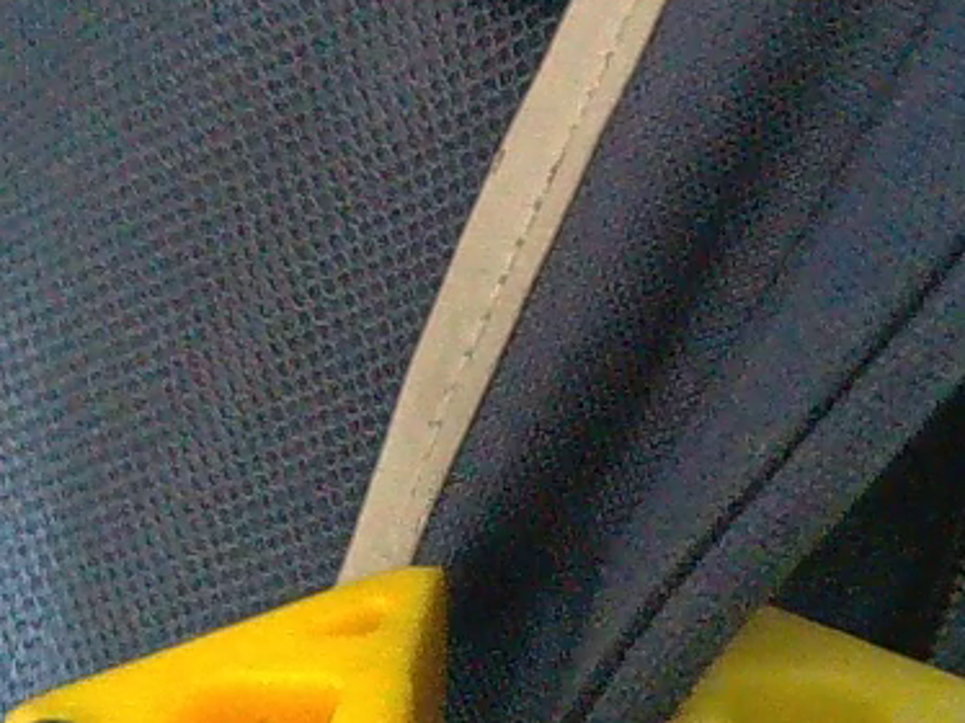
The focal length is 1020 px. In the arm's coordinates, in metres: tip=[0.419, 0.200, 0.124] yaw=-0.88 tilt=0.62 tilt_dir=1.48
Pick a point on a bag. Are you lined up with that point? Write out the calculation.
Bag: at (857, 267)
Spot straight below the gripper: (530, 618)
Error right in the image ~ 0.031 m
Error up in the image ~ 0.034 m
Image right, in the arm's axes = (cos(yaw), sin(yaw)) = (cos(-0.88), sin(-0.88)) = (0.637, -0.771)
Image up, in the arm's axes = (-sin(yaw), cos(yaw)) = (0.771, 0.637)
Move = error right * image right + error up * image up = 0.031 * (0.637, -0.771) + 0.034 * (0.771, 0.637) = (0.046, -0.002) m
Goal = tip + move = (0.419, 0.200) + (0.046, -0.002) = (0.465, 0.198) m
Distance to move = sqrt(0.046**2 + (-0.002)**2) = 0.046 m
Lined up (within 0.02 m)? 0.046 >= 0.02, so no
